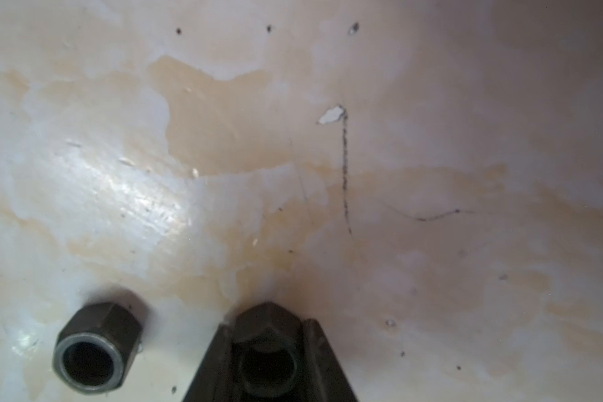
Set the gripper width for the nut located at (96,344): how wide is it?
2.0cm
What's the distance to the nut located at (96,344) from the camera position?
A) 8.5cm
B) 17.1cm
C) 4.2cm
A)
